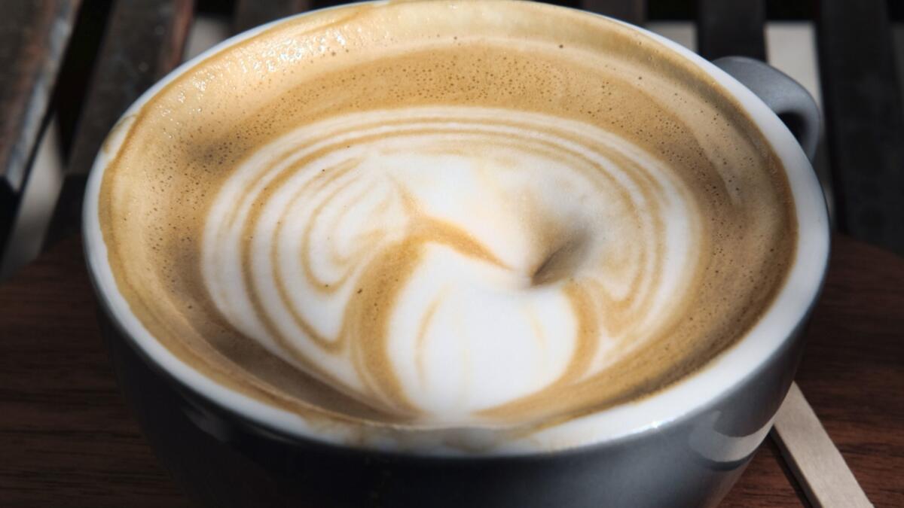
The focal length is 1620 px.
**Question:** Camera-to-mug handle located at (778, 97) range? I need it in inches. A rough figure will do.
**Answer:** The depth of the mug handle located at (778, 97) is 10 inches.

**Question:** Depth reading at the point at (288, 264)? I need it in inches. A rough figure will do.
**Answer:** The point at (288, 264) appears at a camera distance of 9 inches.

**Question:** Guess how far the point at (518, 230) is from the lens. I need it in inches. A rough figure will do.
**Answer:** Looking through the camera, the point at (518, 230) is about 10 inches away.

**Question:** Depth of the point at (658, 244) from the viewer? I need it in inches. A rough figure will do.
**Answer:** From the look of it, the point at (658, 244) is 9 inches from the camera.

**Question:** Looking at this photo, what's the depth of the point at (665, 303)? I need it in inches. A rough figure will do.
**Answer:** The z-distance from the camera to the point at (665, 303) is 9 inches.

